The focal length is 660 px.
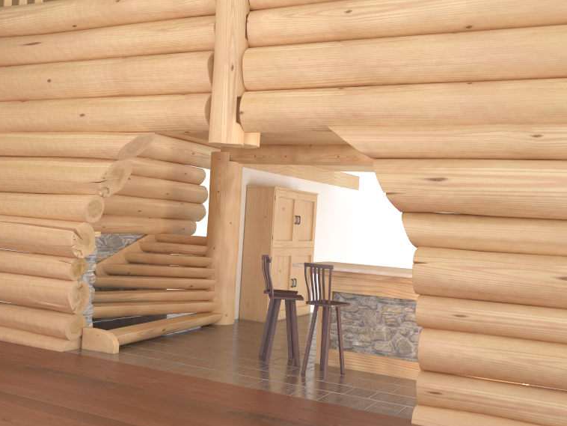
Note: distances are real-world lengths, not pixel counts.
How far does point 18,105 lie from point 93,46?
1418mm

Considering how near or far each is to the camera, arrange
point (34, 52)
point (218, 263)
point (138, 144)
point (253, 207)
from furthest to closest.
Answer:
point (253, 207)
point (218, 263)
point (34, 52)
point (138, 144)

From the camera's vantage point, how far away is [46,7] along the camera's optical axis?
8.67 metres

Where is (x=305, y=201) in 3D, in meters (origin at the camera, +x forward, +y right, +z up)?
(12.88, 0.43, 0.22)

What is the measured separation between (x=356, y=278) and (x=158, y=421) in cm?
342

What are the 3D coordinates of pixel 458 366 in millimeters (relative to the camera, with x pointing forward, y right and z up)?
(5997, 1591, -1391)

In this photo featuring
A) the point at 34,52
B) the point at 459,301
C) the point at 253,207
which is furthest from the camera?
the point at 253,207

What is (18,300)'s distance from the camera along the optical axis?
866 cm

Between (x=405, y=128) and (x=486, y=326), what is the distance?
2000 millimetres

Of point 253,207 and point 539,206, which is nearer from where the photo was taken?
point 539,206

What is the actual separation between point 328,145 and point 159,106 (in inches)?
135

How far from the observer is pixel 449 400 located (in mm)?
6028

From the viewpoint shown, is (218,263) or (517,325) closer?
(517,325)

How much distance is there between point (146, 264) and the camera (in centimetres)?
1111

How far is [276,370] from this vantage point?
7.93 m

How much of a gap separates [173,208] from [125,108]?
4231 mm

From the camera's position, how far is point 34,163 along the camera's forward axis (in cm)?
872

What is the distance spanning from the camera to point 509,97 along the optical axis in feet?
19.3

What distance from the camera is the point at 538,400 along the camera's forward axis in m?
5.69

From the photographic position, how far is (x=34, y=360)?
7653mm

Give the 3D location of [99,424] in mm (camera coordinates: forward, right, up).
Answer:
(5477, -1528, -1761)

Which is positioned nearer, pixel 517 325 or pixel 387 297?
pixel 517 325

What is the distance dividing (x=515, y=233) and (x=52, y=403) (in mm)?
4442
